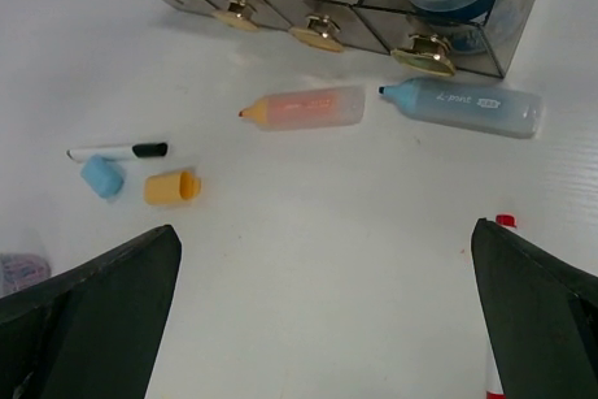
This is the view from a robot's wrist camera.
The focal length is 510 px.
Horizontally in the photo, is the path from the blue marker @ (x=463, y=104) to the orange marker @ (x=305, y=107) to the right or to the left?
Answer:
left
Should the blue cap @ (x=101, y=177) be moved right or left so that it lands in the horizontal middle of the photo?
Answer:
right
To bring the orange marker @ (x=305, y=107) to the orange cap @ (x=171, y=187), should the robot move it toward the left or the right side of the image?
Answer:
left
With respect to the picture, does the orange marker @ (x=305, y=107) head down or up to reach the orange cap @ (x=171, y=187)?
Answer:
down
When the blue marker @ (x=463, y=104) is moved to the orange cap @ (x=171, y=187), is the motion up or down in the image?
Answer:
down
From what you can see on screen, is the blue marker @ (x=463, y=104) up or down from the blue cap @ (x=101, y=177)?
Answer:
up
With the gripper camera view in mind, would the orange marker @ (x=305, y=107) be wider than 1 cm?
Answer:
yes
